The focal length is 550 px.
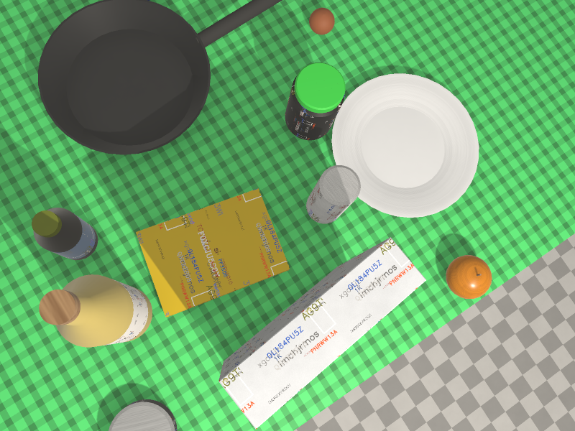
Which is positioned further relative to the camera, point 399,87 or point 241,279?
point 399,87

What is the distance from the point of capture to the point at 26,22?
835mm

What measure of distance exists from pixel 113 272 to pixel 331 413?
0.883 meters

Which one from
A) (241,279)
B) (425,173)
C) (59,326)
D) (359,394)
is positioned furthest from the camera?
(359,394)

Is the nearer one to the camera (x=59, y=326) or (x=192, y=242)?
(x=59, y=326)

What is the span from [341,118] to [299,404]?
418 millimetres

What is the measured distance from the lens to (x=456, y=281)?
0.775 metres

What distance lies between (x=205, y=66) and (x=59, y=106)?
217mm

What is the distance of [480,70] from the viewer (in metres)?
0.893

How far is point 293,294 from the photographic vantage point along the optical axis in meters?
0.795

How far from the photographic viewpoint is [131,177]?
80.5 cm

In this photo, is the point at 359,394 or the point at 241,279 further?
the point at 359,394

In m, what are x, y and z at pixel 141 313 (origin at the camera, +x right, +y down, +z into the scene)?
(-0.179, 0.121, 0.682)

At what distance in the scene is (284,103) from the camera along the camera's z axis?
85.0cm

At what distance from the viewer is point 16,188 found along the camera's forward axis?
2.578ft

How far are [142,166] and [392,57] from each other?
42.7 cm

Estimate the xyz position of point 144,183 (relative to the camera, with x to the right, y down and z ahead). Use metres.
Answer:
(-0.207, -0.046, 0.805)

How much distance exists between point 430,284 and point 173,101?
468 mm

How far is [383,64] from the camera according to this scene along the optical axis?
87.9 centimetres

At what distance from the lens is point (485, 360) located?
1518 millimetres

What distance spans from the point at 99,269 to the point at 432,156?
52.0 centimetres

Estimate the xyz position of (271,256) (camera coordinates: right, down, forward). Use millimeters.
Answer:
(-23, 58, 786)

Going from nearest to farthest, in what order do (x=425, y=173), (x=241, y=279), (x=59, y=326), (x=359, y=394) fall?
1. (x=59, y=326)
2. (x=241, y=279)
3. (x=425, y=173)
4. (x=359, y=394)
